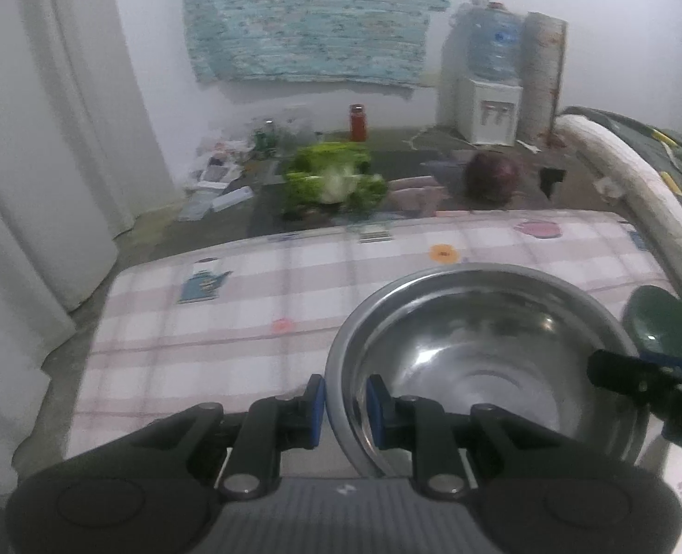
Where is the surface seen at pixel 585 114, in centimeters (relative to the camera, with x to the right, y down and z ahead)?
(55.6, -38.6, 58.5)

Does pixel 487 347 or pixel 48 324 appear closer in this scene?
pixel 487 347

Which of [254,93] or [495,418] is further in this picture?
[254,93]

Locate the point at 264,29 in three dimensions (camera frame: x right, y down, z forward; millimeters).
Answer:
(-393, -1292, 1424)

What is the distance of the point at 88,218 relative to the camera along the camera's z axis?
3.681 ft

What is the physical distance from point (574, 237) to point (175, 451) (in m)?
0.50

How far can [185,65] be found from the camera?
146.3 centimetres

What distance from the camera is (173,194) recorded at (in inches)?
58.73

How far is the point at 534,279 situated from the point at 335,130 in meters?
1.89

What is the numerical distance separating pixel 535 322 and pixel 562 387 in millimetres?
44

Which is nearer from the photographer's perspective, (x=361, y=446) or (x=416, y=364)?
(x=361, y=446)

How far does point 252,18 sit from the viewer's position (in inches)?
54.12

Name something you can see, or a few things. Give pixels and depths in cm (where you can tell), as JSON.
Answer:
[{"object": "red bottle", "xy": [358, 122], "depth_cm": 170.5}, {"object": "purple cabbage", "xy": [493, 175], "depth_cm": 50.8}, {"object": "checked tablecloth", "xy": [202, 338], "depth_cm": 34.0}, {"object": "lettuce", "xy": [332, 180], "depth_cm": 53.4}, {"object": "water dispenser", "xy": [493, 101]}, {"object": "large steel bowl", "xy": [481, 356], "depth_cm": 18.3}]

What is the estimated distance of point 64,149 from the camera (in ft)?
3.17

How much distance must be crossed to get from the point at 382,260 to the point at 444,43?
1.75 metres

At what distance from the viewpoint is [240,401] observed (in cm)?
28.5

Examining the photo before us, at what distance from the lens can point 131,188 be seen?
4.586 ft

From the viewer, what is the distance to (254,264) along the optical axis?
411 millimetres
